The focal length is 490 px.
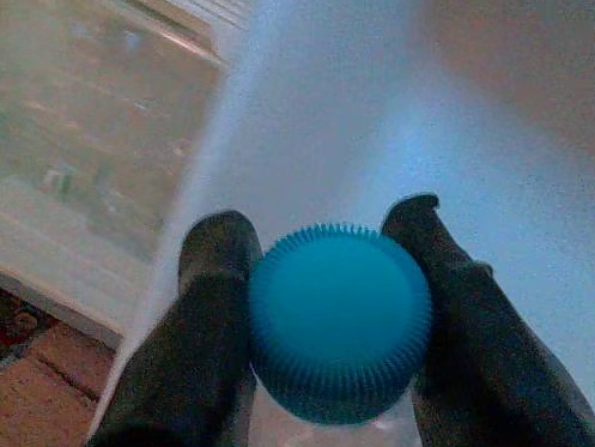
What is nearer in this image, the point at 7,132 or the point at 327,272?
the point at 327,272

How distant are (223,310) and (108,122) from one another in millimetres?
405

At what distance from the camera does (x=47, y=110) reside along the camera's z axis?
17.28 inches

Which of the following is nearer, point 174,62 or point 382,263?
point 382,263

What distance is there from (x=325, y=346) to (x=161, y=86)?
14.50 inches

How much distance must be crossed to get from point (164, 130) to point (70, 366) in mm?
210

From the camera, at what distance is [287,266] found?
0.08 metres

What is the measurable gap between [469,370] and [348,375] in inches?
0.64

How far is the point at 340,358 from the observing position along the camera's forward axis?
6.9 centimetres

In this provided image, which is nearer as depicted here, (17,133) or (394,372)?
(394,372)

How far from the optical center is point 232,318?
0.220 feet

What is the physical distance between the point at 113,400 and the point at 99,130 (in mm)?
416

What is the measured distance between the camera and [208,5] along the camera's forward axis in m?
0.34

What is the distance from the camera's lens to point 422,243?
8.6 centimetres

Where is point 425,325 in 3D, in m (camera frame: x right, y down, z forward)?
(0.019, 0.015, 0.072)

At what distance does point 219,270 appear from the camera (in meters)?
0.08

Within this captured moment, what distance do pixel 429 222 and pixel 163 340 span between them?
54 mm

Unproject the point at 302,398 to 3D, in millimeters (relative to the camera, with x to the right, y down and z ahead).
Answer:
(1, 25, 70)

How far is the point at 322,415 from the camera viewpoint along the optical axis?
72 mm

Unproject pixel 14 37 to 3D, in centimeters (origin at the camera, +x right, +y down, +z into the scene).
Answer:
(-24.9, -16.3, 42.1)

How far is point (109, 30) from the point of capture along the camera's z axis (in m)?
0.39
